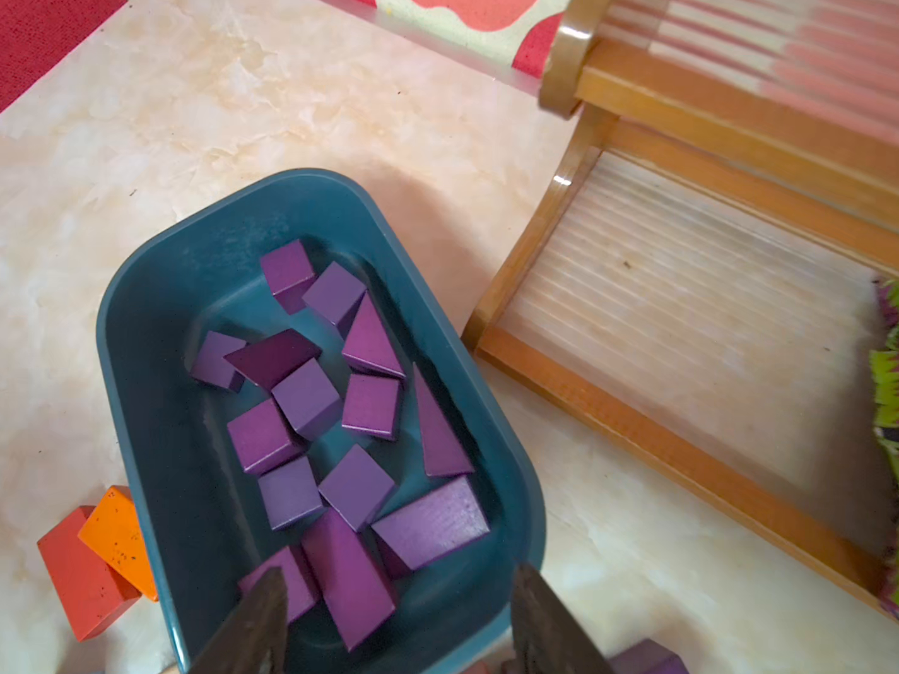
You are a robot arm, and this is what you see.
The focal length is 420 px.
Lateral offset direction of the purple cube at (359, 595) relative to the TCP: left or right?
left

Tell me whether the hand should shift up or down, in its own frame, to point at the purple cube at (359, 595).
down

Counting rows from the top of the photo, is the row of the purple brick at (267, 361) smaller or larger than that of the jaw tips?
smaller

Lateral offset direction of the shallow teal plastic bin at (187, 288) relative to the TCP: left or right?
left

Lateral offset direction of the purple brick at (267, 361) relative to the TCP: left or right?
left

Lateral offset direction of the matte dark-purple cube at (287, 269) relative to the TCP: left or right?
left

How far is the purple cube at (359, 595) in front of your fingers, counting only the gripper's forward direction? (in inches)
3 in

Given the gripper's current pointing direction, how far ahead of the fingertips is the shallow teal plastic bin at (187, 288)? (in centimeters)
20 cm

